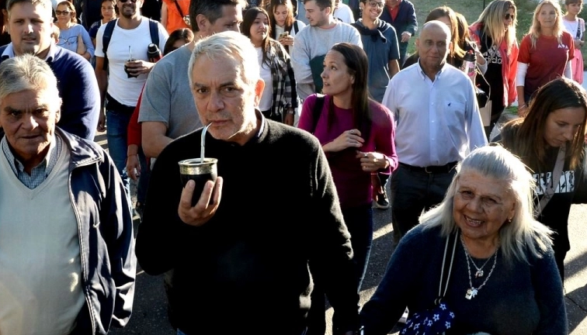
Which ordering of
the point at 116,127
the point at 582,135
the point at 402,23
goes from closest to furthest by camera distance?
the point at 582,135
the point at 116,127
the point at 402,23

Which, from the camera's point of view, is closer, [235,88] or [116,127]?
[235,88]

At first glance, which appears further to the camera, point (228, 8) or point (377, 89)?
point (377, 89)

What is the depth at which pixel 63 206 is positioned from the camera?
2.56 m

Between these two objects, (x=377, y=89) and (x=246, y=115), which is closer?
(x=246, y=115)

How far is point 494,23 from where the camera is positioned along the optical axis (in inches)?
302

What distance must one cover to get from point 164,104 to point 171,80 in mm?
150

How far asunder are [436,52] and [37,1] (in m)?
2.58

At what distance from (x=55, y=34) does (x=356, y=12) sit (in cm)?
1247

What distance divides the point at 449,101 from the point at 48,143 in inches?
118

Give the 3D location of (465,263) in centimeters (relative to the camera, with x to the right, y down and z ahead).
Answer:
(65, 36, 279)

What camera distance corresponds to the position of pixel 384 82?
23.8 feet

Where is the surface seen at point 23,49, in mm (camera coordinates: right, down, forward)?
(-1511, -665, 3956)

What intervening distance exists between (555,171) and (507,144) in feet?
1.08

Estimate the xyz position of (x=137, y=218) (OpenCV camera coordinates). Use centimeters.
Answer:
(-144, 47, 660)

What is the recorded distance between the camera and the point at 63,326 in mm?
2595

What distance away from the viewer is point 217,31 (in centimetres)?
447

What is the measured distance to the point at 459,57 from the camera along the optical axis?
6.75 metres

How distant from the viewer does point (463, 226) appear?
9.09ft

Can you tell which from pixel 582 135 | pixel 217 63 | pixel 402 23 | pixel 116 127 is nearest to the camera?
pixel 217 63

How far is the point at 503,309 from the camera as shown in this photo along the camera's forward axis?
8.93 ft

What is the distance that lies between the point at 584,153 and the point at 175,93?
93.6 inches

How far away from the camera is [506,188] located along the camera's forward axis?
2735 mm
